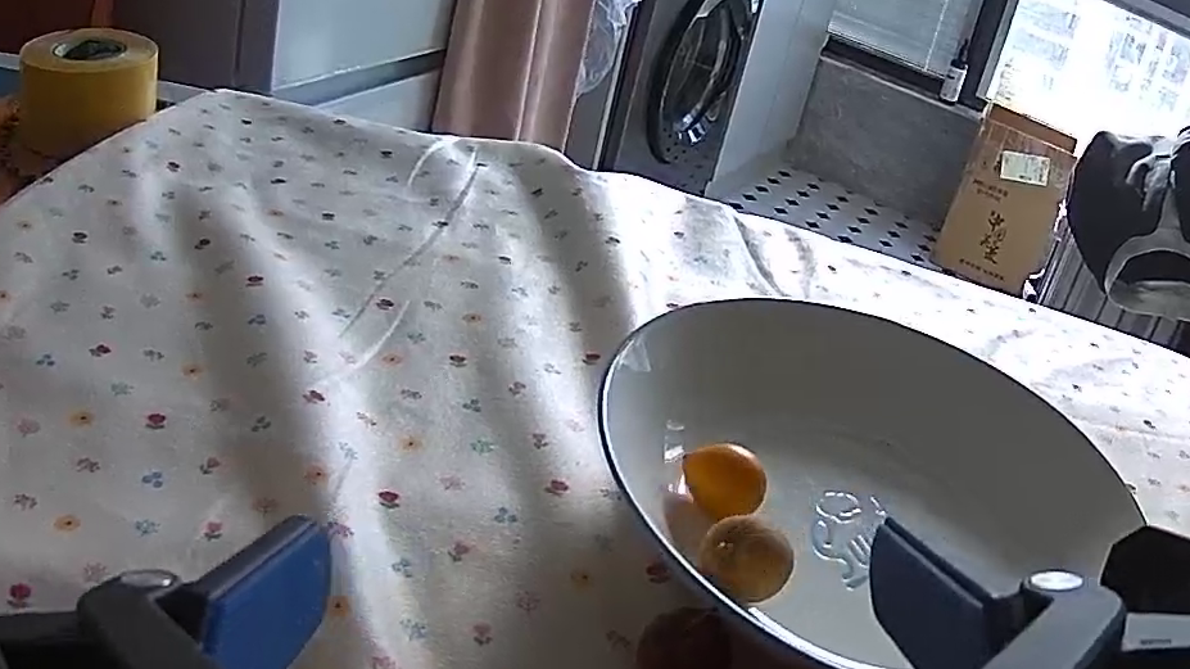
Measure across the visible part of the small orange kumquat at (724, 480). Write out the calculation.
Actual size ≈ 2.5 cm
Edge pixels: (686, 488), (764, 472)
Size in the image = √((764 - 686)² + (488 - 472)²) = 80 px
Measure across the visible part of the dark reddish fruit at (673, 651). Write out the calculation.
Actual size ≈ 2.6 cm
Edge pixels: (637, 648), (732, 656)
Size in the image = √((732 - 637)² + (656 - 648)²) = 95 px
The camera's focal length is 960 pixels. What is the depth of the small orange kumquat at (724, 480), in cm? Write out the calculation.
Distance = focal length · actual size / size in the image = 960 · 2.5 / 80 = 30.0 cm
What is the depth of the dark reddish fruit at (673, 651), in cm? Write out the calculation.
Distance = focal length · actual size / size in the image = 960 · 2.6 / 95 = 26.3 cm
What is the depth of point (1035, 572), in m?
0.314
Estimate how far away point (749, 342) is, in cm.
36.9
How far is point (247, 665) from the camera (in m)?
0.107
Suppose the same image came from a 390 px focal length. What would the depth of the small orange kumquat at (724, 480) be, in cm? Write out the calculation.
Distance = focal length · actual size / size in the image = 390 · 2.5 / 80 = 12.2 cm
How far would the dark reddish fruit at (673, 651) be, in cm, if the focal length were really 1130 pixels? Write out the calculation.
Distance = focal length · actual size / size in the image = 1130 · 2.6 / 95 = 30.9 cm
